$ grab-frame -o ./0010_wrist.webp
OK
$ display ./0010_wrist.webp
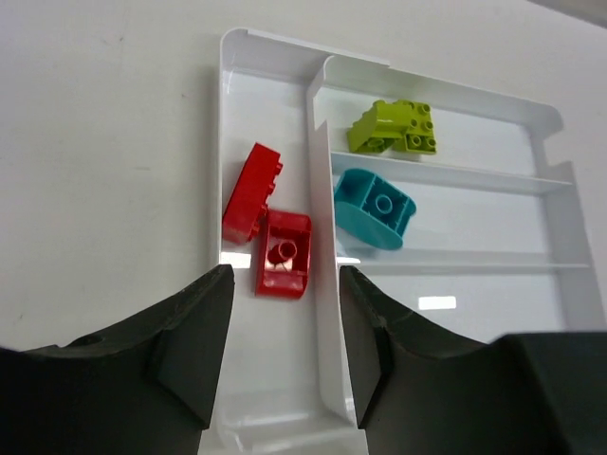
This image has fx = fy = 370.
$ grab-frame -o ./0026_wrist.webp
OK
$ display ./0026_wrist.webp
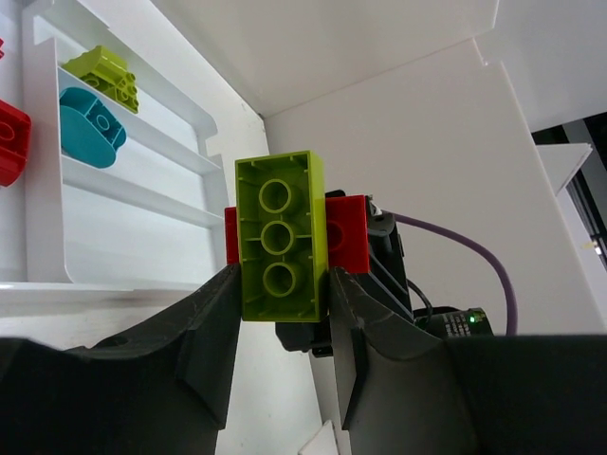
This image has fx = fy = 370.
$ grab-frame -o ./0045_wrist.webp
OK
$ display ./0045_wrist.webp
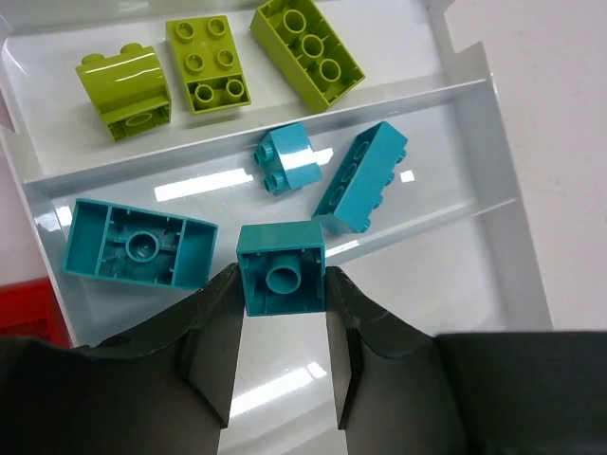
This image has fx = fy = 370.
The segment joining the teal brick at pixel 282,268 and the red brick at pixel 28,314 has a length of four inches.
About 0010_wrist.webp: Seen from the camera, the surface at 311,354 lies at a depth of ten inches.
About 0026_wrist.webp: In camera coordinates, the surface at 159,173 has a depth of seventeen inches.
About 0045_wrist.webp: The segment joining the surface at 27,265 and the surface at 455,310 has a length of ten inches.
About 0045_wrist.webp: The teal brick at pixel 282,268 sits six inches from the camera.
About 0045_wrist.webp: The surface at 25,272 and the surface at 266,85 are six inches apart.
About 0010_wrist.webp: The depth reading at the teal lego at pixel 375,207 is ten inches.
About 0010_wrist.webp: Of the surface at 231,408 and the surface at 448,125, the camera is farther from the surface at 448,125.
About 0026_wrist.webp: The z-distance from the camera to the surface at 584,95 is fifty-three inches.
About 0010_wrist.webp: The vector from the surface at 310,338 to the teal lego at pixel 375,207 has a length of four inches.
